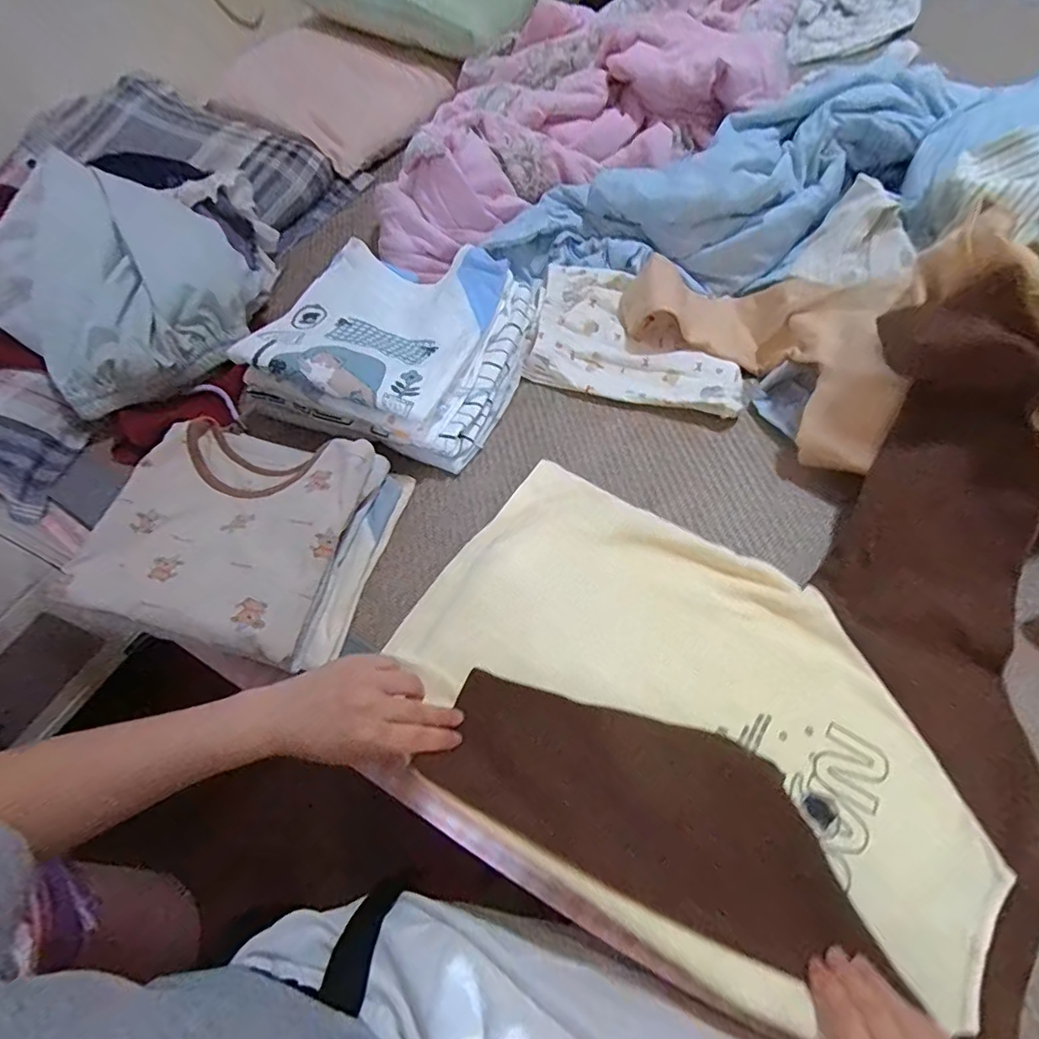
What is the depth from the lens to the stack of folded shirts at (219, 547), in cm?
52.3
